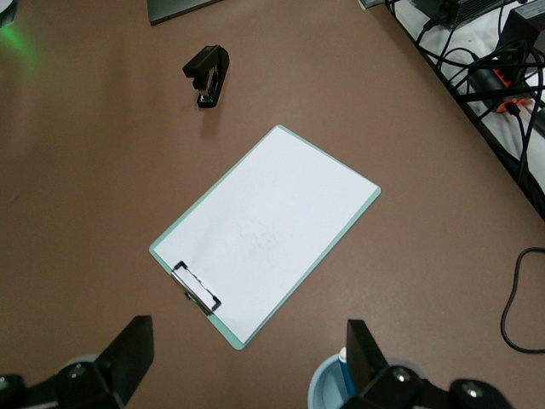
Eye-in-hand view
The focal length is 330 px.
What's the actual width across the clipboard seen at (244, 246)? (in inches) About 12.0 inches.
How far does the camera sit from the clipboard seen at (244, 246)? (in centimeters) About 49.5 centimeters.
